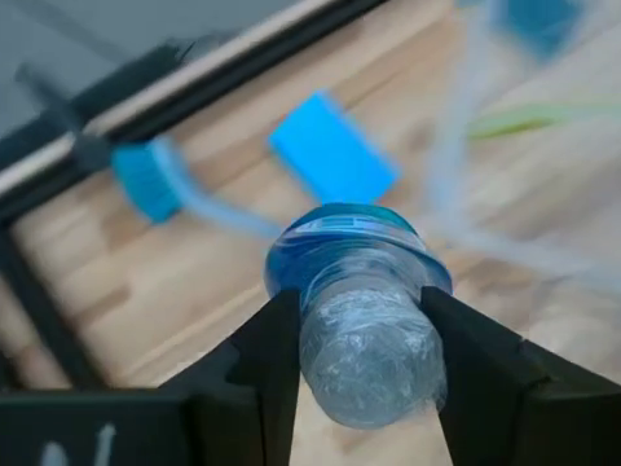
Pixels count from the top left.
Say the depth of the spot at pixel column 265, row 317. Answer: 8.6 cm
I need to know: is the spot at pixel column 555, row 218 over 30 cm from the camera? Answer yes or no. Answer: yes
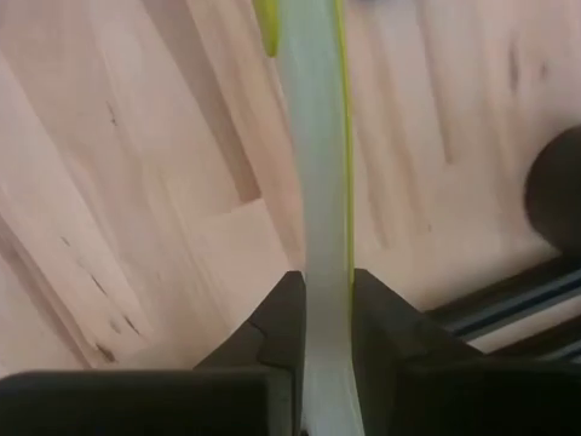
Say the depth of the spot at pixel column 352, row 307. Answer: 8.6 cm
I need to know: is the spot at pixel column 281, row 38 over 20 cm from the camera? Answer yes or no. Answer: no
